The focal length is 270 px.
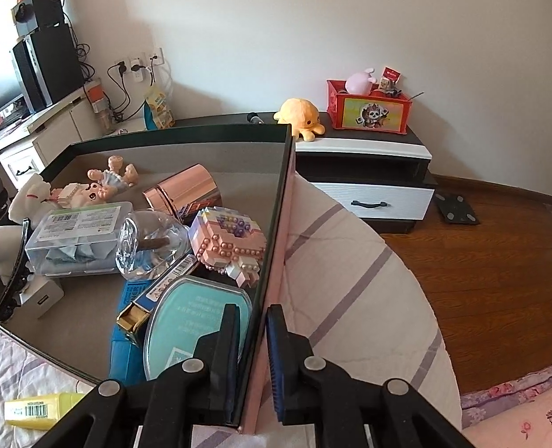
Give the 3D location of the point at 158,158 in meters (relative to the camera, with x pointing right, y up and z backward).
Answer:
(-0.128, 0.075, -0.276)

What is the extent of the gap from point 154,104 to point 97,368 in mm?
1145

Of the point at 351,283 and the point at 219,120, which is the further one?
the point at 219,120

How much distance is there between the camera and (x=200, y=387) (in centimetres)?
6.8

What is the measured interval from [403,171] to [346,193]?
0.27 m

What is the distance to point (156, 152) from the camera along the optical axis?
27.2 cm

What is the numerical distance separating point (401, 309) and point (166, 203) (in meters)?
0.18

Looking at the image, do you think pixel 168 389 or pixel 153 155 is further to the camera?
pixel 153 155

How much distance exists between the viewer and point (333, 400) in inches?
2.33

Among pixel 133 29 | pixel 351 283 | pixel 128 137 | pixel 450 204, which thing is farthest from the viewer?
pixel 450 204

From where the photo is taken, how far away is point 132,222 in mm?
149

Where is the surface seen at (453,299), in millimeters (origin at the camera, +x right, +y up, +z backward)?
(745, -291, -931)

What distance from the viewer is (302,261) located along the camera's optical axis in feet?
0.65

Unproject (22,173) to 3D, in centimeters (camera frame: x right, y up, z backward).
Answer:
(-105.0, 24.8, -76.2)

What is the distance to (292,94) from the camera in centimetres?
116.8

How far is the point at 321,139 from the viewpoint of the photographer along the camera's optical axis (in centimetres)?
100.2

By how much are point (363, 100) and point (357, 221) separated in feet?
3.05

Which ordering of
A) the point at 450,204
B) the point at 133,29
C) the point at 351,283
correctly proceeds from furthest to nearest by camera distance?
the point at 450,204
the point at 133,29
the point at 351,283

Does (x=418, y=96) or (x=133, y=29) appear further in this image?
(x=418, y=96)

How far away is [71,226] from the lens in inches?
6.71

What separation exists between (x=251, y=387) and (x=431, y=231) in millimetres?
1355

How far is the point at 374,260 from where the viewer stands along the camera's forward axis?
0.20 m

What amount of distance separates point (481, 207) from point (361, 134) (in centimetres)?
100.2
